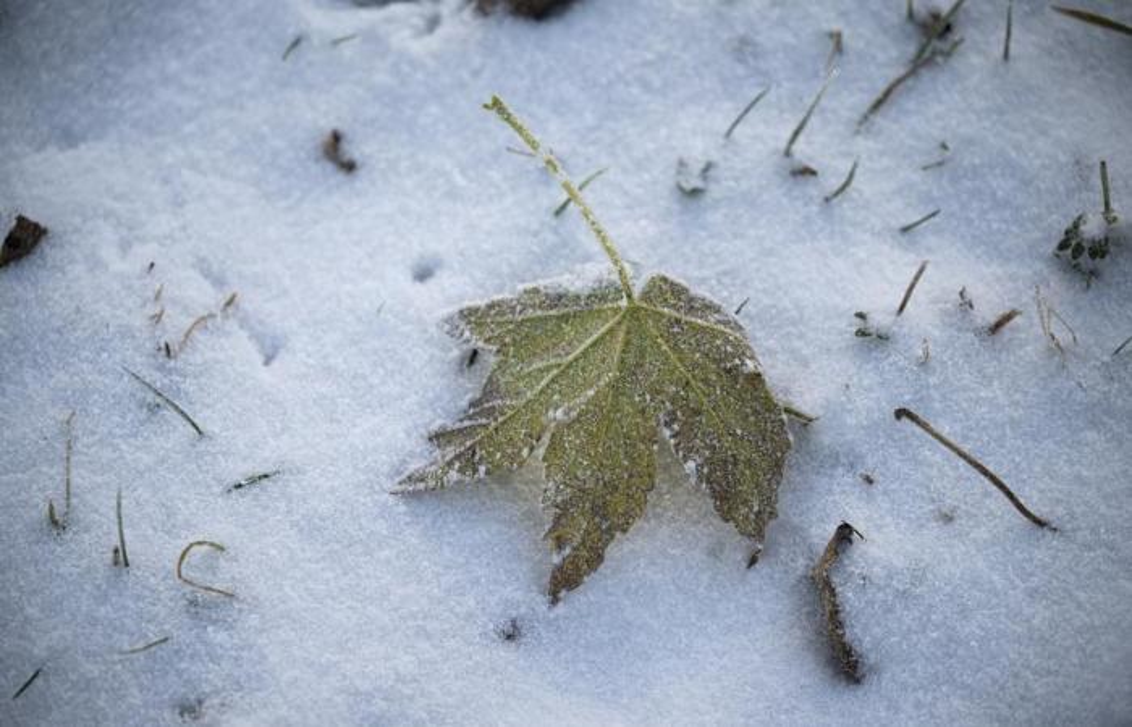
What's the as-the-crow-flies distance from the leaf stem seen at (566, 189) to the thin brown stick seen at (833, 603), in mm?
132 mm

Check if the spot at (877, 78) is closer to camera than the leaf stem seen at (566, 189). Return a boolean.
False

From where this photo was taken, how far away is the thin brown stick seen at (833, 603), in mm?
265 mm

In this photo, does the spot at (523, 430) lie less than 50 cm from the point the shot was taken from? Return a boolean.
True

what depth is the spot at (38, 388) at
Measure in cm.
29.3 cm

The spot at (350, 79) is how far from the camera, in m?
0.344 m

